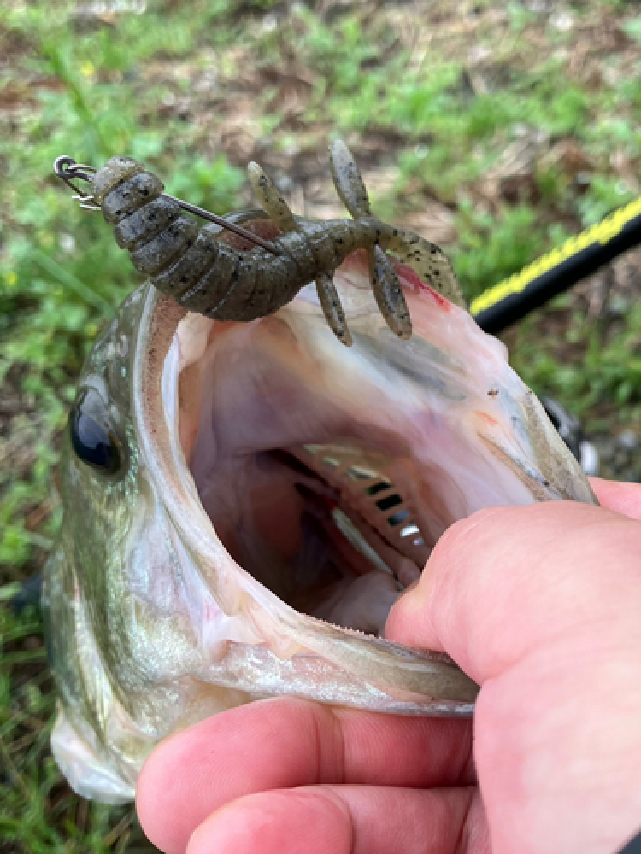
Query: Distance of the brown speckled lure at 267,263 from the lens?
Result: 190 mm.
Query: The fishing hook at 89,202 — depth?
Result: 185 mm.
